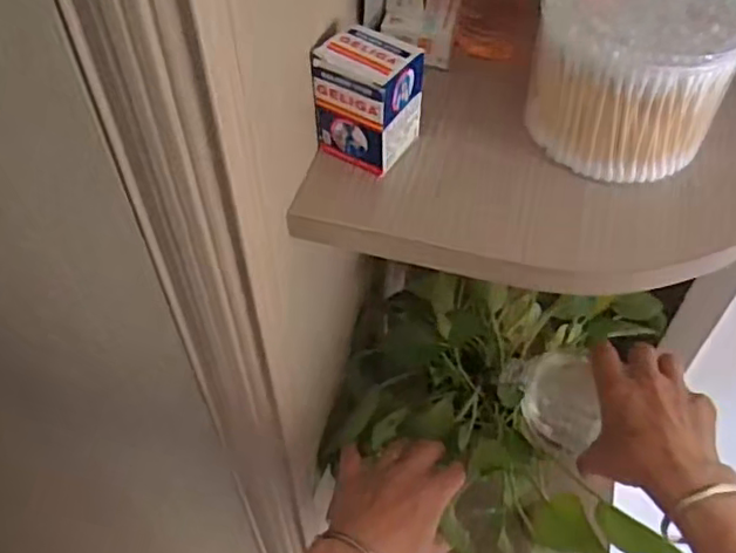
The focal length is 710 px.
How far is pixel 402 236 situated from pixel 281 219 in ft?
0.201

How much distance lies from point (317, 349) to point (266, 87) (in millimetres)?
233

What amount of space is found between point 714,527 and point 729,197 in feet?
0.601

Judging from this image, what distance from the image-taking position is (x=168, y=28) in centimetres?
23.8

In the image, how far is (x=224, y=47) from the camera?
25.3 cm

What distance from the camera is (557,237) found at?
1.148ft

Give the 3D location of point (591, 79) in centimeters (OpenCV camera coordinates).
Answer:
(10.5, -9.3, 33.3)

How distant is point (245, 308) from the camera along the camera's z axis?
0.356 m

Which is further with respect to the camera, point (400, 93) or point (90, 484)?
point (90, 484)

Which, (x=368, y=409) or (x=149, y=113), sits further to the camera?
(x=368, y=409)

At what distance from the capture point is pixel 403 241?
0.350 metres

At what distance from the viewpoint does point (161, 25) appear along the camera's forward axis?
0.777ft

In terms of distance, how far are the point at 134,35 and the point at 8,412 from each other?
1346 mm

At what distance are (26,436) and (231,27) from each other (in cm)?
136.2

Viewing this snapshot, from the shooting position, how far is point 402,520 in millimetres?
471

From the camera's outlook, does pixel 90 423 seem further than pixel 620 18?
Yes

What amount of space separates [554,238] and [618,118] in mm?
64

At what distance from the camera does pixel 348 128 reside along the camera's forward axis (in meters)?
0.363

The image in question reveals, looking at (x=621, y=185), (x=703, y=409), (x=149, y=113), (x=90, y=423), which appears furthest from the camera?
(x=90, y=423)

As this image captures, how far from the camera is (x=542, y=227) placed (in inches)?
13.93

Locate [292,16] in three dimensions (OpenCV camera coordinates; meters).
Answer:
(-0.033, -0.113, 0.309)

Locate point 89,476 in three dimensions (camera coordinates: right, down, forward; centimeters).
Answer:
(-56.8, 40.7, 144.1)

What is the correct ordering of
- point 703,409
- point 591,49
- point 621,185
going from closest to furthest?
point 591,49, point 621,185, point 703,409
